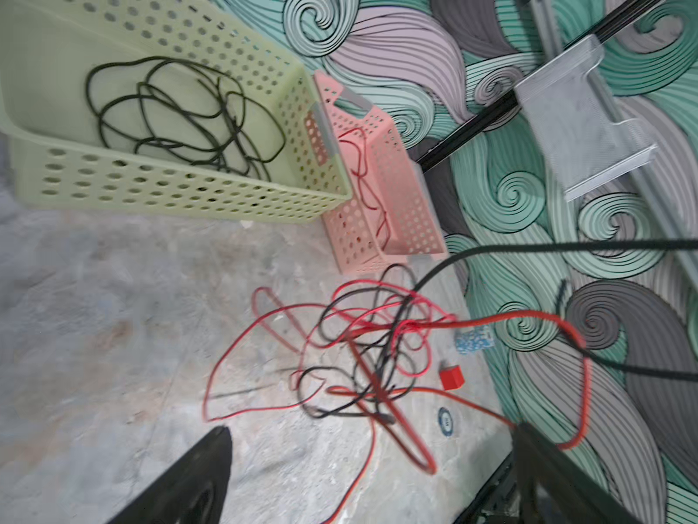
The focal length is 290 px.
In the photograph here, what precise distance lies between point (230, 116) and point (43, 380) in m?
0.314

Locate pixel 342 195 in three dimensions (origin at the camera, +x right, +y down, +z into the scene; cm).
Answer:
(-0.7, -7.5, 36.3)

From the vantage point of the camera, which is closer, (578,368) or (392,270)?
(392,270)

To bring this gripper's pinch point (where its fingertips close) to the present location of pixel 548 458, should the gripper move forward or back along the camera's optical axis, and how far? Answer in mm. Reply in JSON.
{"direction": "back", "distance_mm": 23}

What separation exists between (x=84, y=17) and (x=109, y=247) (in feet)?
0.718

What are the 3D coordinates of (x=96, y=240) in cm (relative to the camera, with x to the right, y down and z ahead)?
(-19.9, -1.6, 25.0)

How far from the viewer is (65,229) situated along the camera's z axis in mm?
240

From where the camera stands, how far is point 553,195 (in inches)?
25.62

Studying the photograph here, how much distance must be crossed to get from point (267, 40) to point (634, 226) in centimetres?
72.3

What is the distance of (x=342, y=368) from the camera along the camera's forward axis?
1.199 ft

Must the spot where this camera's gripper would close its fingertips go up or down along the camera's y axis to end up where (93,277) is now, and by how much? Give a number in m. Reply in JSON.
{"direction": "up", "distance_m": 0.041}

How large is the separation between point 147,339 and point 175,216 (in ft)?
0.367

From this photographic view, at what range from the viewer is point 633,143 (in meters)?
0.503

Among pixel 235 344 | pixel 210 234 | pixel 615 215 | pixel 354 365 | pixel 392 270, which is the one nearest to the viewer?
pixel 235 344

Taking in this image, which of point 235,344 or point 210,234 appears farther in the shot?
point 210,234

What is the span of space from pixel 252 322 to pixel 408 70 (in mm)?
594

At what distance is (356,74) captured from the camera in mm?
617

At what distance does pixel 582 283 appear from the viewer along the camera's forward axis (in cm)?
60.0

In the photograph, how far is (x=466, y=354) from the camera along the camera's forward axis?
606 mm

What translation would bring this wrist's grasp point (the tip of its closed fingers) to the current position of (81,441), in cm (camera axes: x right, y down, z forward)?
(-18.0, 5.6, 10.7)

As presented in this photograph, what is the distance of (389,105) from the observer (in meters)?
0.700

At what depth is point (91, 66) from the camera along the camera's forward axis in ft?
0.992

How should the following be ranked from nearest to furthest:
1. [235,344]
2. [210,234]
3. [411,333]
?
[235,344] < [210,234] < [411,333]

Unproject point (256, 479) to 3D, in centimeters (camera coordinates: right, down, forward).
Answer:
(-7.9, 17.6, 25.7)

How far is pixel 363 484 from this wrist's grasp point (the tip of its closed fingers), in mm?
292

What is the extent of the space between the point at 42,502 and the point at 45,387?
61 mm

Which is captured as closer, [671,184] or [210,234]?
[210,234]
